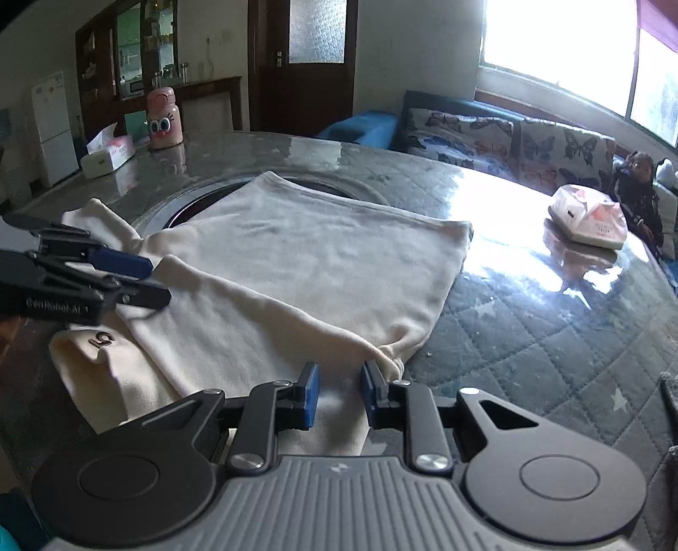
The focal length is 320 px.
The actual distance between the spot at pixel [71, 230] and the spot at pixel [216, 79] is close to 229.8 centimetres.
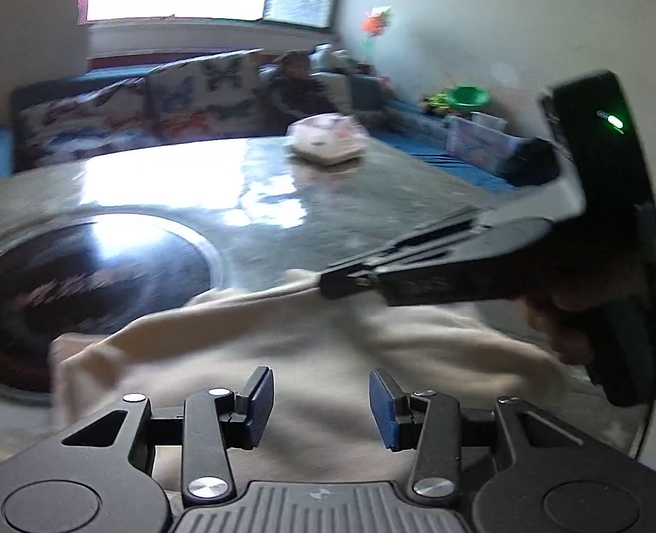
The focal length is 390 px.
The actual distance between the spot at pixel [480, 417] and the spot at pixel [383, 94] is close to 280.1 centimetres.
